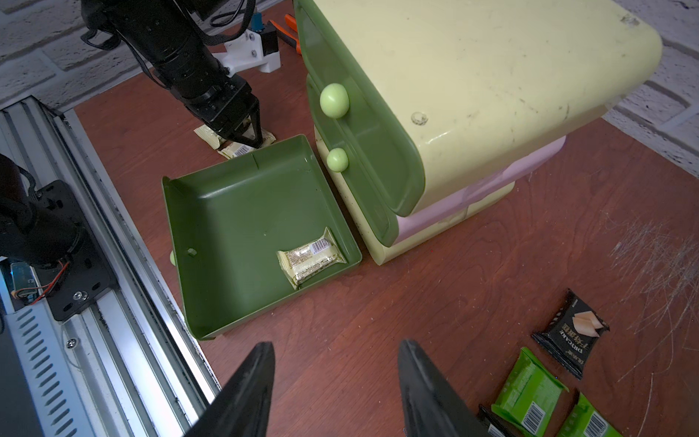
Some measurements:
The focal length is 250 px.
Operator: Say which is more distant from the camera: the point at (292, 47) or the point at (632, 293).
Robot: the point at (292, 47)
Operator: Distance, the point at (450, 259) to the point at (437, 120)?
Robot: 9.7 inches or so.
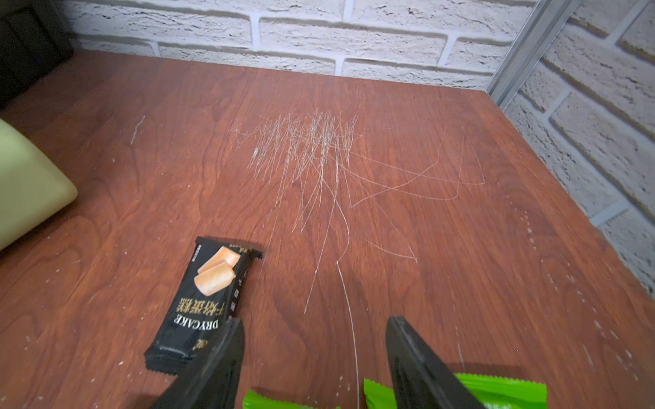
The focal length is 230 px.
Operator: Say which is more distant from the camera: the point at (108, 150) or the point at (55, 103).
Robot: the point at (55, 103)
Operator: Distance, the point at (108, 150) to the point at (189, 265)?
Robot: 6.7 inches or so.
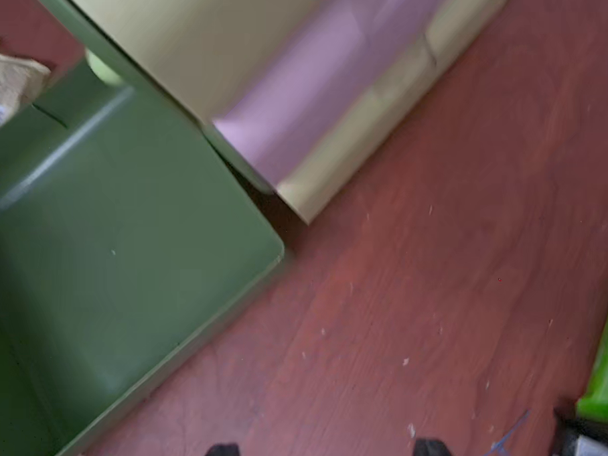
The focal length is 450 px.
Operator: Say which is more distant from the camera: the point at (131, 7) or the point at (541, 436).
Robot: the point at (541, 436)
Operator: Distance, the point at (270, 243) to the point at (131, 7)?
Robot: 8.4 inches or so.
